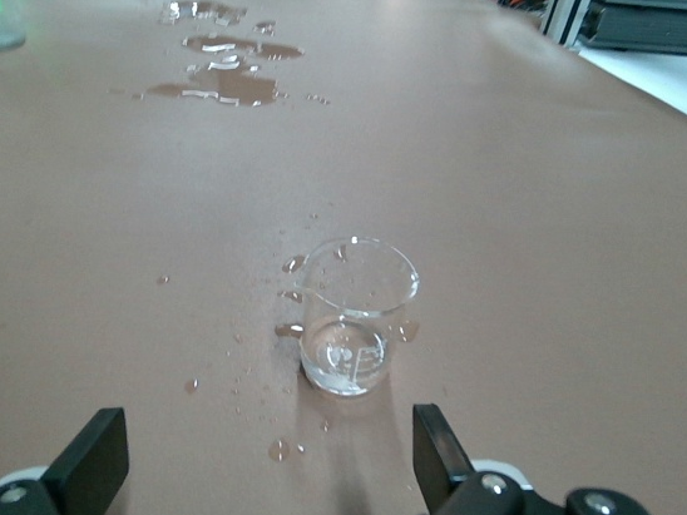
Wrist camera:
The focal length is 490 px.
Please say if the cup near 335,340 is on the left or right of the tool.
For the cup near 335,340, it's right.
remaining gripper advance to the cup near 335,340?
7.9 centimeters.
